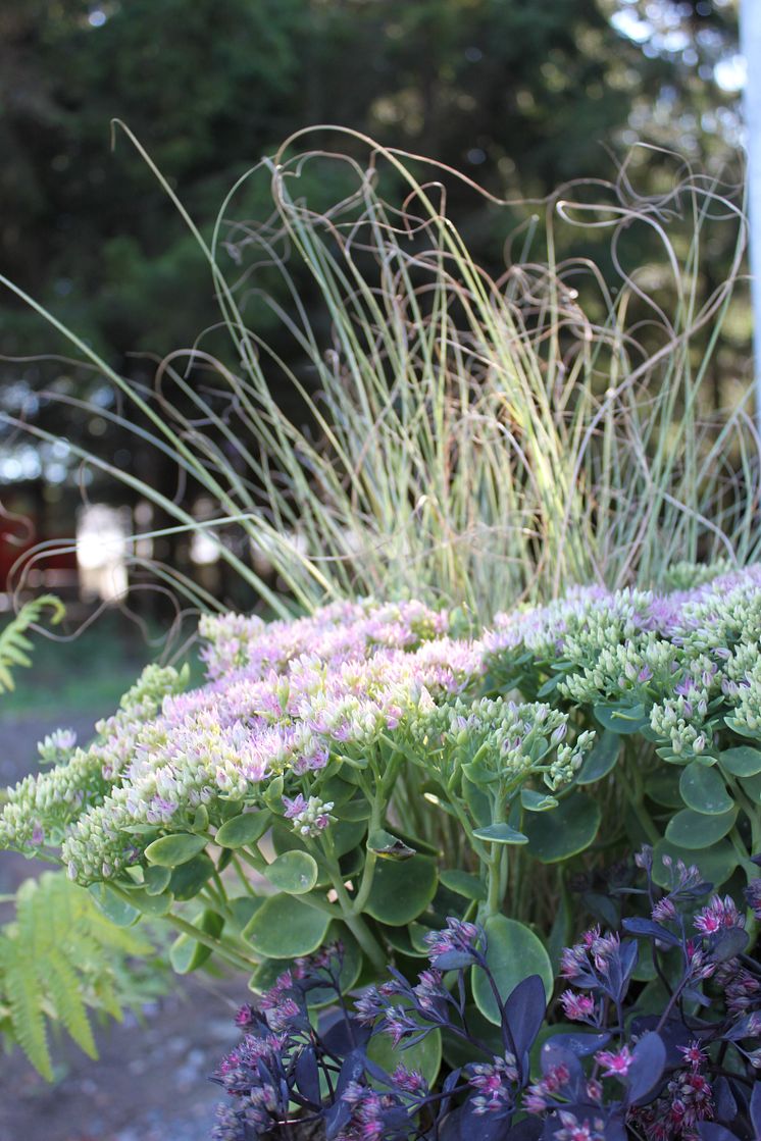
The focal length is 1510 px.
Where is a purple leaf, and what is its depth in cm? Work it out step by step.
Location: (525, 1014)
Edges: (518, 1064), (530, 975)
Span in the image = √((530 − 518)² + (1064 − 975)²) = 90 px
True span ≈ 4.4 cm
Depth = focal length × true span ÷ span in the image = 1510 × 4.4 ÷ 90 = 73.8 cm
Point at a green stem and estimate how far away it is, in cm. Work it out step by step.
Location: (212, 943)
Edges: (165, 915), (254, 969)
Span in the image = √((254 − 165)² + (969 − 915)²) = 104 px
True span ≈ 6.1 cm
Depth = focal length × true span ÷ span in the image = 1510 × 6.1 ÷ 104 = 88.6 cm
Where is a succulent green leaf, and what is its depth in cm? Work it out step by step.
Location: (509, 963)
Edges: (488, 1018), (523, 924)
Span in the image = √((523 − 488)² + (1018 − 924)²) = 100 px
True span ≈ 5.3 cm
Depth = focal length × true span ÷ span in the image = 1510 × 5.3 ÷ 100 = 80.0 cm
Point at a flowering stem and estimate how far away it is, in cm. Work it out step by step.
Location: (355, 904)
Edges: (328, 831), (382, 969)
Span in the image = √((382 − 328)² + (969 − 831)²) = 148 px
True span ≈ 8.3 cm
Depth = focal length × true span ÷ span in the image = 1510 × 8.3 ÷ 148 = 84.7 cm
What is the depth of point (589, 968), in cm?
74.6
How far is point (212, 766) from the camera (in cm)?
78.1
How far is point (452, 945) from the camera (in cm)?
75.8
